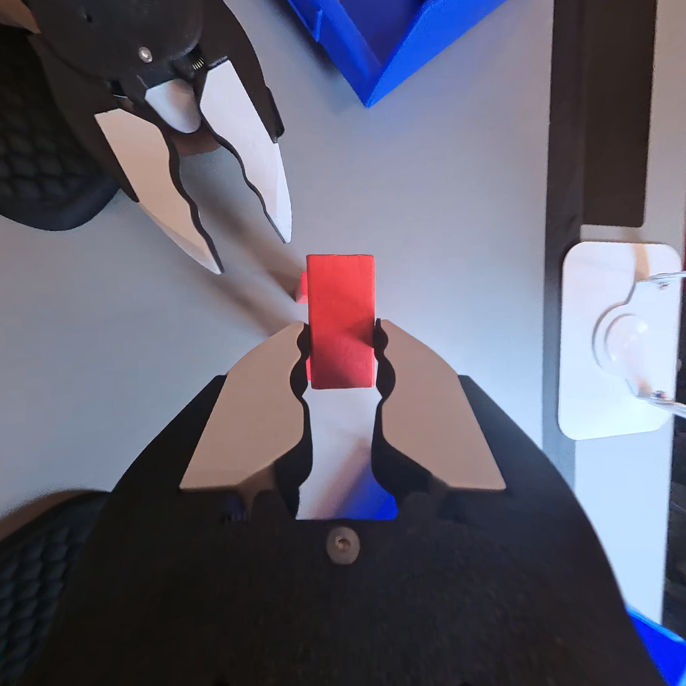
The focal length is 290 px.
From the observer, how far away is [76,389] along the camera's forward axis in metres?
0.238

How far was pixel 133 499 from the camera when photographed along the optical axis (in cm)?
6.0

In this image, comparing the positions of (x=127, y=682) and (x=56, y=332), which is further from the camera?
(x=56, y=332)

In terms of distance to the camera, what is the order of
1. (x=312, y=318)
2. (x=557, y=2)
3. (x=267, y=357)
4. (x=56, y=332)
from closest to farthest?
(x=267, y=357) < (x=312, y=318) < (x=56, y=332) < (x=557, y=2)

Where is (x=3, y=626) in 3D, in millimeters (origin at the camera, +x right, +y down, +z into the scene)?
(-261, 218, 222)

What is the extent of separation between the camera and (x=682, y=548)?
56.15 inches

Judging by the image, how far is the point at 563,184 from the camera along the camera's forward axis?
315mm

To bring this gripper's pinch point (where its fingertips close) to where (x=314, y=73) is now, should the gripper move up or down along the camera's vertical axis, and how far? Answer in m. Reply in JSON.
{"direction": "up", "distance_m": 0.234}

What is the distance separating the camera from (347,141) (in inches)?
10.54

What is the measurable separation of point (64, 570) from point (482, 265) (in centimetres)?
45.6

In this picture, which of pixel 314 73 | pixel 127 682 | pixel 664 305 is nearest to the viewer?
pixel 127 682

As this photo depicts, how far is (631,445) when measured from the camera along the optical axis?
358 mm

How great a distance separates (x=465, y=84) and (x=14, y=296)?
443mm

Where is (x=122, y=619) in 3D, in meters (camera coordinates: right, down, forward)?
(-0.032, 0.040, 0.042)

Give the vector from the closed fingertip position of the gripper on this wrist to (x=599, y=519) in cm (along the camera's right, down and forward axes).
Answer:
(31.8, 22.7, 21.2)

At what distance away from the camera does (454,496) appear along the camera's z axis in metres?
0.062

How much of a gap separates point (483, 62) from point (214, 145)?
28.3cm

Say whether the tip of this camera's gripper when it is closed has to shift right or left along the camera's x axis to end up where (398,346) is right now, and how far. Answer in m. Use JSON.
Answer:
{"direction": "right", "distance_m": 0.021}

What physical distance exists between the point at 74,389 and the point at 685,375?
1.989m

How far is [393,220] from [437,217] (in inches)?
1.86

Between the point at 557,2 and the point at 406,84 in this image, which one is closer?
the point at 406,84

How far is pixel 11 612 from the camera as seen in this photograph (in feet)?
0.728

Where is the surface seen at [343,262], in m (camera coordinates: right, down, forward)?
(0.000, -0.035, 0.126)

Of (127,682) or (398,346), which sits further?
(398,346)

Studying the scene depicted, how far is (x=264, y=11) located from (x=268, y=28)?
0.042 ft

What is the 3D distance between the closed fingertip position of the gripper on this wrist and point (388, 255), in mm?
165

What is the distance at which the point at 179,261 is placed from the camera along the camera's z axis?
0.811 feet
